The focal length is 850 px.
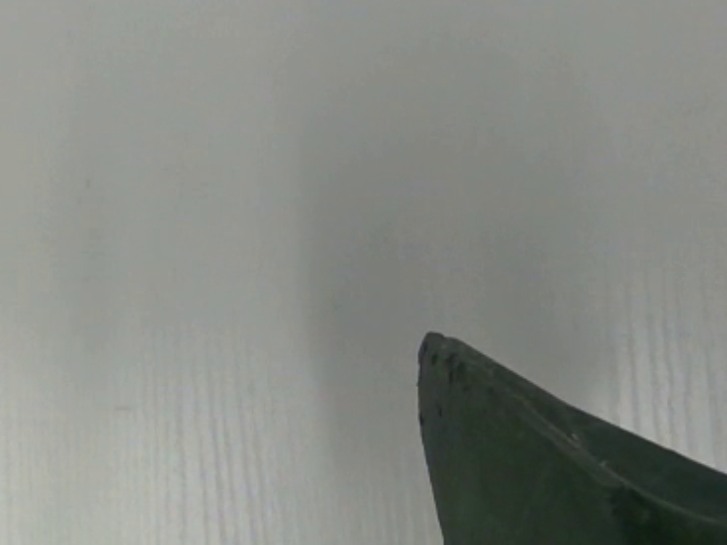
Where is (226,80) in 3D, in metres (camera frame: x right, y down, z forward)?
(-0.043, -0.060, 0.263)

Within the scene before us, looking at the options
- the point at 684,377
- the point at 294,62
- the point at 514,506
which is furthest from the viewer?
the point at 294,62

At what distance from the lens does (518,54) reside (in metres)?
0.251

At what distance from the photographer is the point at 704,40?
24.4 centimetres

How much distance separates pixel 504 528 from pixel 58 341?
7.53 inches

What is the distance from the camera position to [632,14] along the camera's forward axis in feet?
0.811

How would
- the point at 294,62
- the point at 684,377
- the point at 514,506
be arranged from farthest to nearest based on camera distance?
the point at 294,62, the point at 684,377, the point at 514,506

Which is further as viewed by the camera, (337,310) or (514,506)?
(337,310)

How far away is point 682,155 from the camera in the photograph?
0.796ft

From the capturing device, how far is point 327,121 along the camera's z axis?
0.257 meters

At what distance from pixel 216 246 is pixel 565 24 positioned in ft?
0.384

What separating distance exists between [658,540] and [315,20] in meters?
0.211

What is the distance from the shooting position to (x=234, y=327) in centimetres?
25.6

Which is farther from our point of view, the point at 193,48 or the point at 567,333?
the point at 193,48

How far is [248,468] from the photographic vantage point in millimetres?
252

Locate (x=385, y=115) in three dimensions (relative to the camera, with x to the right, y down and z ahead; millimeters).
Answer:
(5, -46, 255)

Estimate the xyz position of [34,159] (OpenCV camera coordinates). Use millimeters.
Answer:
(-111, -38, 271)

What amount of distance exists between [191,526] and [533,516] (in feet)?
0.568

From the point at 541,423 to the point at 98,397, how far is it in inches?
7.37

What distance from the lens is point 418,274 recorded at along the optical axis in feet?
0.819

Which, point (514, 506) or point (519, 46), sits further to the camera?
point (519, 46)

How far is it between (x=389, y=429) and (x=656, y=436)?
67 millimetres

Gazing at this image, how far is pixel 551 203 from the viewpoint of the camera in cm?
24.6
